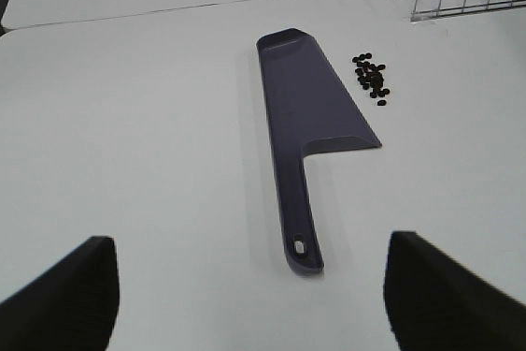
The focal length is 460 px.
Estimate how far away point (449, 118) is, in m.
0.48
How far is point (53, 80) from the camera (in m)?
0.55
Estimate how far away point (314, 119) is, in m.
0.48
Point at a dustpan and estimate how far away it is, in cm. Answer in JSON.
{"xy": [312, 100], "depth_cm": 50.3}
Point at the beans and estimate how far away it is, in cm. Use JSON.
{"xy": [373, 80], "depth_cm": 51.5}
